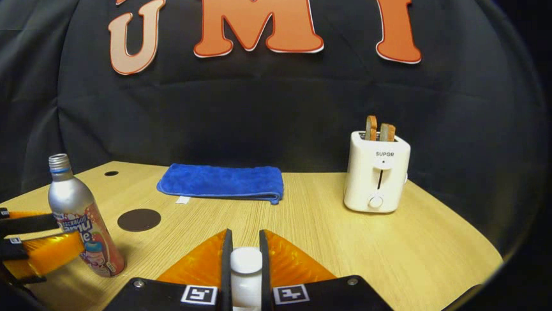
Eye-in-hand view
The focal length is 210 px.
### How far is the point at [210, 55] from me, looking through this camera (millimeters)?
About 487 mm.

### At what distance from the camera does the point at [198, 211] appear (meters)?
About 0.397 m.

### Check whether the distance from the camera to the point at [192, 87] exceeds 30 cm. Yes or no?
Yes.

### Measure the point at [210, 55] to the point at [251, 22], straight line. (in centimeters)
About 15.9 cm.

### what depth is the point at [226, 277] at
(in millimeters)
About 88 mm.

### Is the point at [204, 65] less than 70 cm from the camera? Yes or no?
Yes.

